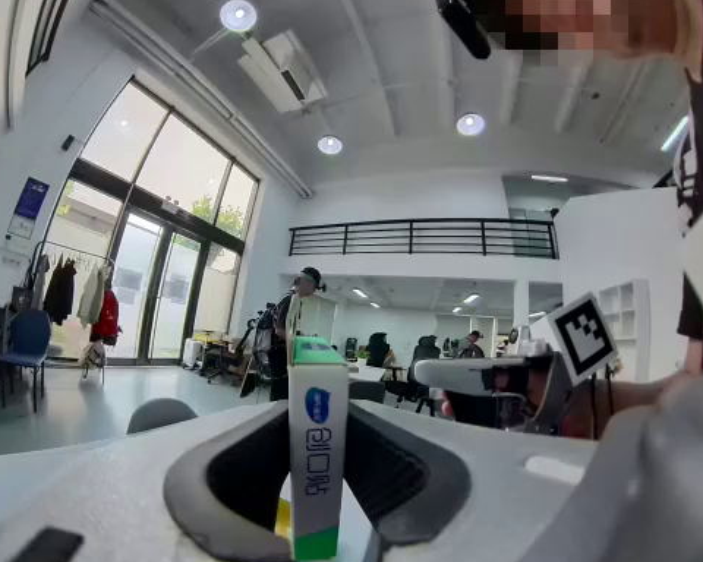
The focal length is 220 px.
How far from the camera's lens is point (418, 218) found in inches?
200.03

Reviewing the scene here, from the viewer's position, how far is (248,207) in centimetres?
487.8

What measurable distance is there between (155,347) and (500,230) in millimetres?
7130

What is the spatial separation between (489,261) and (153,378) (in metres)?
6.430

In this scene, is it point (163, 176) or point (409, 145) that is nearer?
point (163, 176)

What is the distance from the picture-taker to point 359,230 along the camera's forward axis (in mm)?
5449

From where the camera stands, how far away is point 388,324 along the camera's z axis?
7426 mm

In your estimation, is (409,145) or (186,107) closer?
(186,107)

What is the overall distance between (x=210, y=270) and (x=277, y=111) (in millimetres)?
4154

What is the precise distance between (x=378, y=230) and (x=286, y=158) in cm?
315.2

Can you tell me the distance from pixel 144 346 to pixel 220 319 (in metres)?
1.679

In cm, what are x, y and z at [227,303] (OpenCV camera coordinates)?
(-268.7, 48.4, 430.4)

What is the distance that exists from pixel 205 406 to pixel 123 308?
79.36 inches

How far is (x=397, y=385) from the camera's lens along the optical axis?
2987 mm

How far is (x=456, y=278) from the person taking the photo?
4.535 metres

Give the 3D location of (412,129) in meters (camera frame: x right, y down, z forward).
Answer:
(1.608, -3.750, 4.954)

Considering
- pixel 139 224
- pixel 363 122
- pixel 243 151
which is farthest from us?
pixel 363 122

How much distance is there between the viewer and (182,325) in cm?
327.5

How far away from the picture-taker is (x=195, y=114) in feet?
9.658

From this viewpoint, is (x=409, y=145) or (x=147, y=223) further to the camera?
(x=409, y=145)

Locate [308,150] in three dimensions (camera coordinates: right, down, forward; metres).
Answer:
(-1.136, -3.809, 5.795)

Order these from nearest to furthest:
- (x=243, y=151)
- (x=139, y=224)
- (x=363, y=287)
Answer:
(x=139, y=224) < (x=243, y=151) < (x=363, y=287)

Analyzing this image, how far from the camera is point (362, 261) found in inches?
201.11
